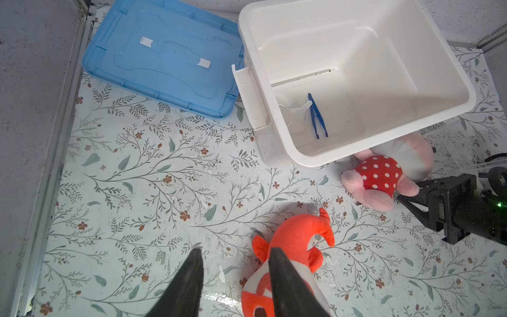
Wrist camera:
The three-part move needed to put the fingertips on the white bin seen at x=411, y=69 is 32.6 cm to the right, 7.6 cm up and 29.7 cm forward.
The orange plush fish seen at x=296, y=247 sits 29.3 cm from the camera.
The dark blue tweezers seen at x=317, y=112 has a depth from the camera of 42.4 cm.
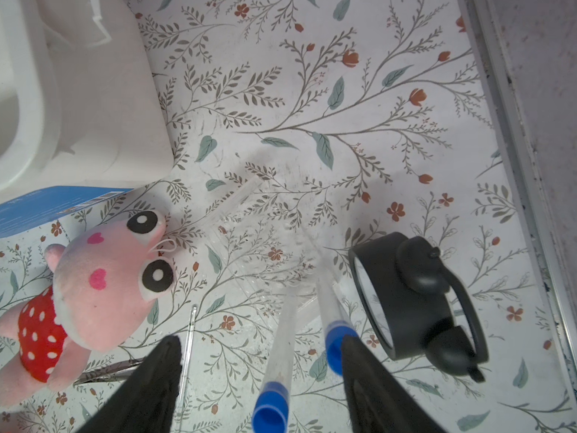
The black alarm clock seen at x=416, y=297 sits 16.6 cm from the camera.
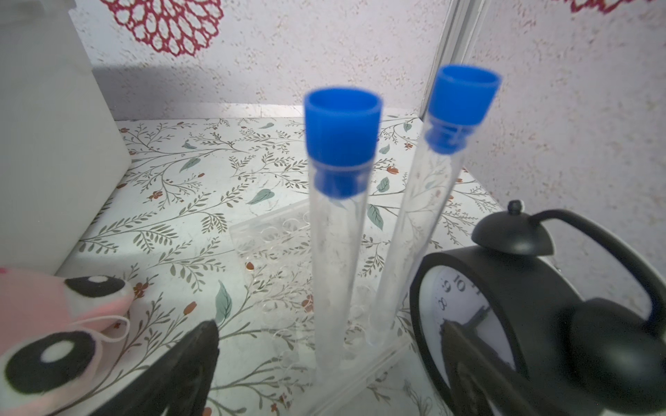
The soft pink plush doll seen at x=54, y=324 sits 12.1 cm from the camera.
